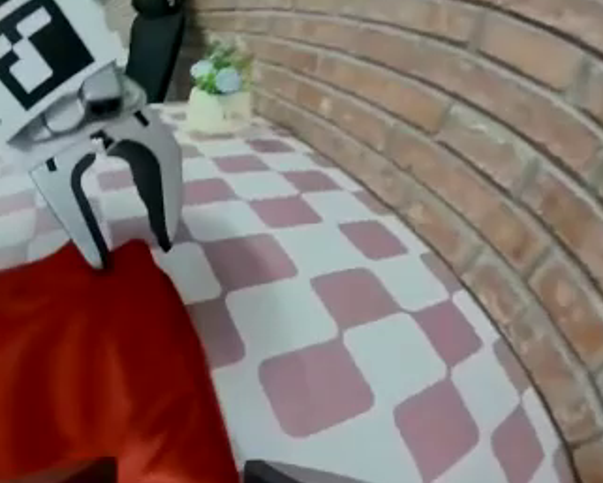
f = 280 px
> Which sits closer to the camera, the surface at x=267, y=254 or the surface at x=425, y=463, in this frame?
The surface at x=425, y=463
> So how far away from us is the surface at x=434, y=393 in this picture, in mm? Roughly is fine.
234 mm
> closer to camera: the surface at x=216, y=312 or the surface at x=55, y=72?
The surface at x=55, y=72
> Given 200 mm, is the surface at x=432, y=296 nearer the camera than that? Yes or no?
No
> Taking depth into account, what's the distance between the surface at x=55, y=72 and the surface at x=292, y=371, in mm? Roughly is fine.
251 mm
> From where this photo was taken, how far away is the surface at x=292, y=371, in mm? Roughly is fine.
205 mm
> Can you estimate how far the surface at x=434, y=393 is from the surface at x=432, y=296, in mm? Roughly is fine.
124 mm
